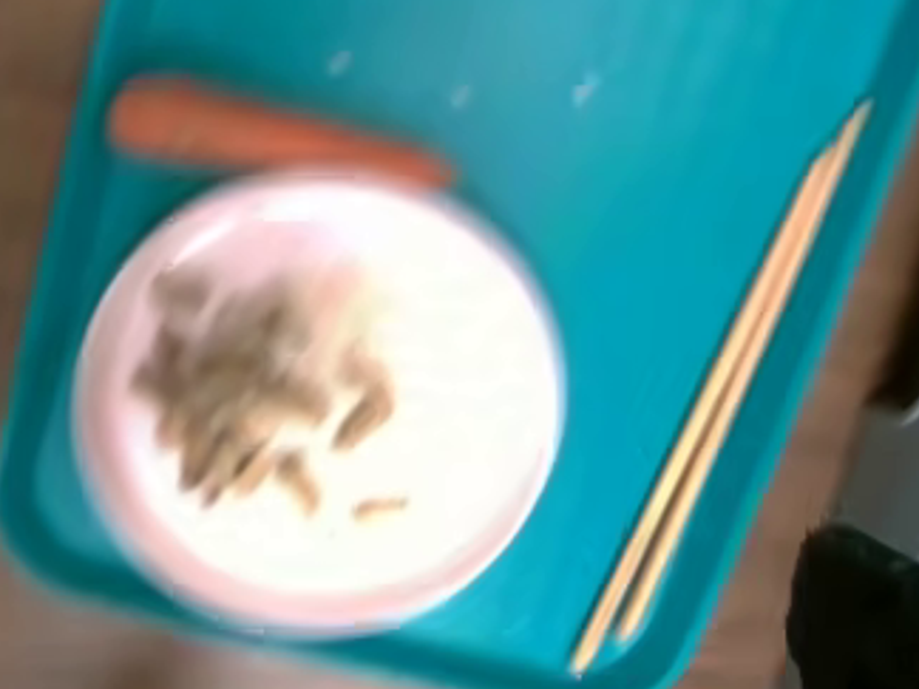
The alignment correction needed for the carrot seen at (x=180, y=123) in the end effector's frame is 6.3cm left and 3.6cm down.
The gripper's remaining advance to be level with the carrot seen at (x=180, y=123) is 24.1cm.
